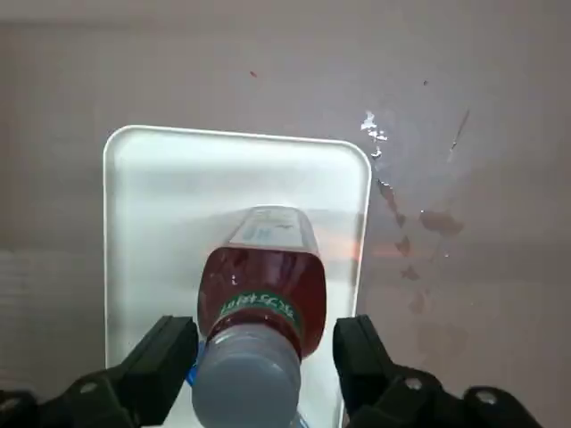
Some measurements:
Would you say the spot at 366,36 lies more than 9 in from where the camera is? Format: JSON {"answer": true}
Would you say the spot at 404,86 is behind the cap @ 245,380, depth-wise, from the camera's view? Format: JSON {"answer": true}
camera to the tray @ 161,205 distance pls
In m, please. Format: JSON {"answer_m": 0.356}
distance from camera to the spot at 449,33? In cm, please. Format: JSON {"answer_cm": 33.0}
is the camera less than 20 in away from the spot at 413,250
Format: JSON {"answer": true}
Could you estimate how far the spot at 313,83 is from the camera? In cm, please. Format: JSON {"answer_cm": 33.8}
